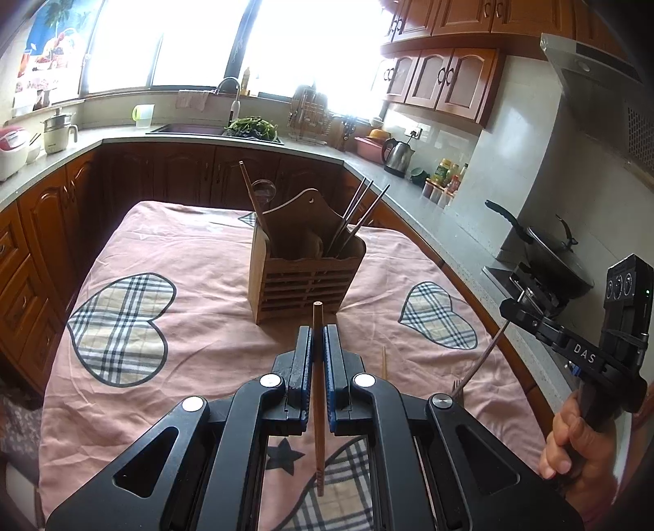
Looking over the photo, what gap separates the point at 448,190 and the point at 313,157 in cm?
74.8

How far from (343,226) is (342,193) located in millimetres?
1028

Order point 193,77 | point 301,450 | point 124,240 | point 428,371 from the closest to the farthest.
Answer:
point 301,450
point 428,371
point 124,240
point 193,77

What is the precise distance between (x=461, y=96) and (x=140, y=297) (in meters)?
1.356

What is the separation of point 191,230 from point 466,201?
3.373 feet

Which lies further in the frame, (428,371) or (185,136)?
(185,136)

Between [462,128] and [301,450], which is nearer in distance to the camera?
[301,450]

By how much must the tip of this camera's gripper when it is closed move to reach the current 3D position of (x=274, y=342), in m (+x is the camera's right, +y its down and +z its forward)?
(-0.056, 0.068, 0.204)

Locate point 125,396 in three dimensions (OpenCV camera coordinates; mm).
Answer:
(-214, 144, 197)

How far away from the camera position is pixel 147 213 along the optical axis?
0.490 metres

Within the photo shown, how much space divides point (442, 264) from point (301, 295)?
1.733 ft

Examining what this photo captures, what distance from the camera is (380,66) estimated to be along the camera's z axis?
1385 millimetres

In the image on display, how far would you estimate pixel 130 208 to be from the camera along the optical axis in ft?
3.821

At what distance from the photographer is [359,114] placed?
181.7 centimetres

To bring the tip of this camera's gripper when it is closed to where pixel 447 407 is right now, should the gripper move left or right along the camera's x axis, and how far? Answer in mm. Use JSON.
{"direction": "right", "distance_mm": 40}

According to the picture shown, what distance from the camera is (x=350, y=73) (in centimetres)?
159.8

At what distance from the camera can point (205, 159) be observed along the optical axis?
115.2 cm

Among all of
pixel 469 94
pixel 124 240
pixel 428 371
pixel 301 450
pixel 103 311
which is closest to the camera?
pixel 301 450

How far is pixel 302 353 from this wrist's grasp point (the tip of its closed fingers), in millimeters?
34

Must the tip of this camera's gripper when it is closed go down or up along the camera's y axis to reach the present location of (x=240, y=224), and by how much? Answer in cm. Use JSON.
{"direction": "up", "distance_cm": 13.8}

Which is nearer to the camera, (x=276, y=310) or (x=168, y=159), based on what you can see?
(x=276, y=310)

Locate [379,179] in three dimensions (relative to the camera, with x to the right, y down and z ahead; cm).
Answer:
(31.9, -43.5, 116.6)

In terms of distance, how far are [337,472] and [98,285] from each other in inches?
17.08

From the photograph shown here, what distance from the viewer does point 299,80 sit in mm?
1409

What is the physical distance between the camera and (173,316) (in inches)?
12.30

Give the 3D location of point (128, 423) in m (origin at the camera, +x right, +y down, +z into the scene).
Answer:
(-0.199, 0.166, 0.175)

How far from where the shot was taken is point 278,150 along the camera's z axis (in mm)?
1227
